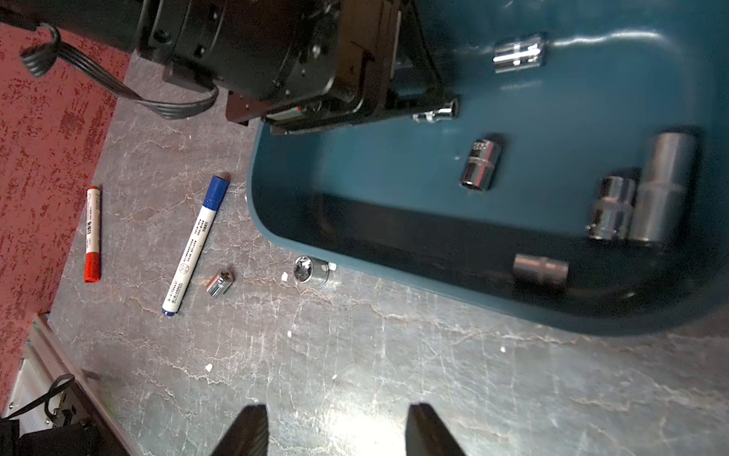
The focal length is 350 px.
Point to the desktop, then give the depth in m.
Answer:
(378, 352), 0.239 m

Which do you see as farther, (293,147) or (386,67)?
(293,147)

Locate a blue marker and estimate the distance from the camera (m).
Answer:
(197, 240), 0.347 m

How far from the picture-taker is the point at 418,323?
9.05 inches

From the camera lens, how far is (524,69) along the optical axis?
0.743 ft

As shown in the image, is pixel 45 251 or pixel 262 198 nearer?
pixel 262 198

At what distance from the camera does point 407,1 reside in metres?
0.17

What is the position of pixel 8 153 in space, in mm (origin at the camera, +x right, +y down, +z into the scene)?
(-559, -110, 493)

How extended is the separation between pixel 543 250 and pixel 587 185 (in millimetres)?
39

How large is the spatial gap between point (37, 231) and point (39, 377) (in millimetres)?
221

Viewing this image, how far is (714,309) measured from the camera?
120mm

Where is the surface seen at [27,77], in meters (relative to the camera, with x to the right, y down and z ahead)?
(-0.530, -0.220, 0.497)

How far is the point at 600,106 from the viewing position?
0.665ft

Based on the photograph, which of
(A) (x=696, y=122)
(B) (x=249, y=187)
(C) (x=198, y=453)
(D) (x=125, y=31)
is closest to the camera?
(D) (x=125, y=31)

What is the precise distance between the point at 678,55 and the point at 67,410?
2.134ft

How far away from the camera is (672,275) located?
0.17 m

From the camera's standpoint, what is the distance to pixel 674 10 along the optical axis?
0.18 meters

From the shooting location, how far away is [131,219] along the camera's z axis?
17.53 inches

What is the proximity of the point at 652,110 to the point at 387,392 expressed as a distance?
0.673 feet
